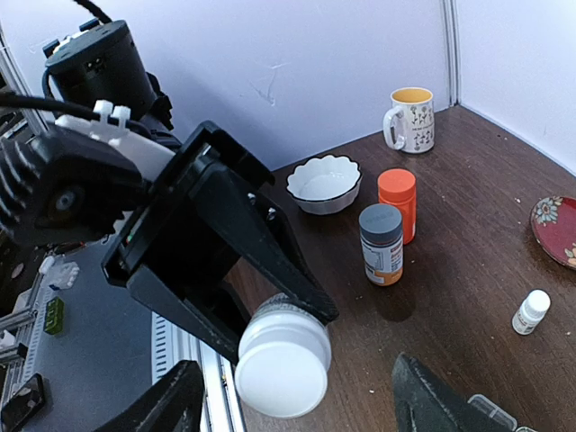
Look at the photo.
**After turning the image 90 degrees counterclockwise, is the orange bottle at (x=397, y=184) below or above the white bottle at (x=533, y=310)?
A: below
B: above**
A

**During a right-to-left gripper sweep in the camera's view, is the white bottle at (x=533, y=310) reached after or before the gripper's present spot?
A: before
B: after**
A

**In the camera's view, which way, right or left, should the orange bottle at (x=397, y=184) be pushed to move it toward the gripper?
A: left
B: right**
A

**If the items were numbered upward starting from the bottom of the picture, which of the white bottle at (x=533, y=310) or the orange bottle at (x=397, y=184) gets the smaller number?
A: the orange bottle
B: the white bottle**
B

